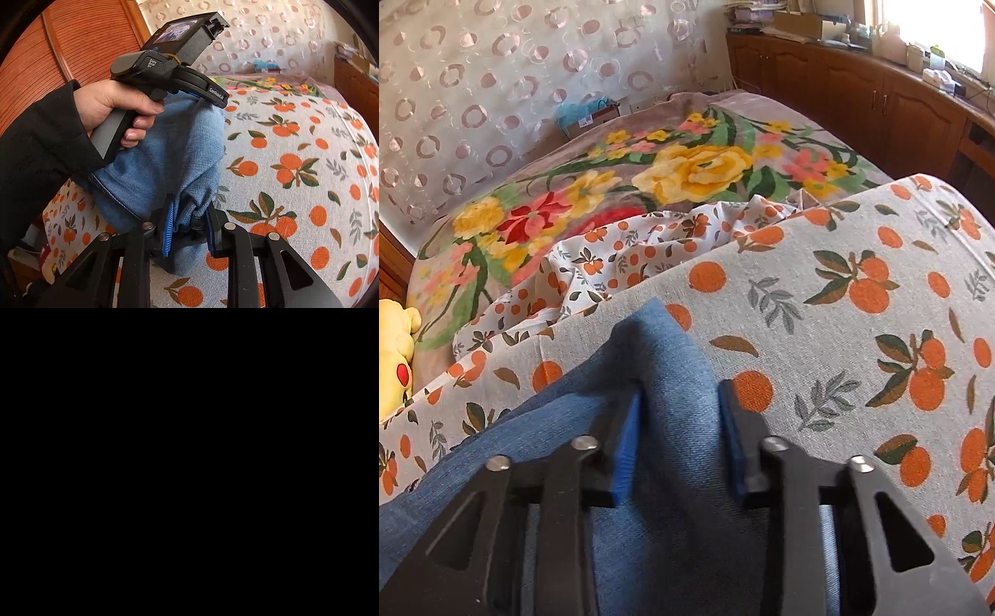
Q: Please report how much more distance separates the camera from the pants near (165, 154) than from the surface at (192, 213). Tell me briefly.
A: Just about 6.3 cm.
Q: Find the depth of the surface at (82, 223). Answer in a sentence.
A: The depth is 19.1 cm.
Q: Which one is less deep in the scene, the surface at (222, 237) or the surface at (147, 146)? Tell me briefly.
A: Should be the surface at (222, 237).
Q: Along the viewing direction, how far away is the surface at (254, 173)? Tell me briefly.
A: Estimated at 16.3 cm.
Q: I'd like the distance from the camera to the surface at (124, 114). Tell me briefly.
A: 14.2 cm.
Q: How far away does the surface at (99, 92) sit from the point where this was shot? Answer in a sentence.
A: It's 10.9 cm away.
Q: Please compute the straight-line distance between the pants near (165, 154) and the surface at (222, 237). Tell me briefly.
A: approx 11.5 cm
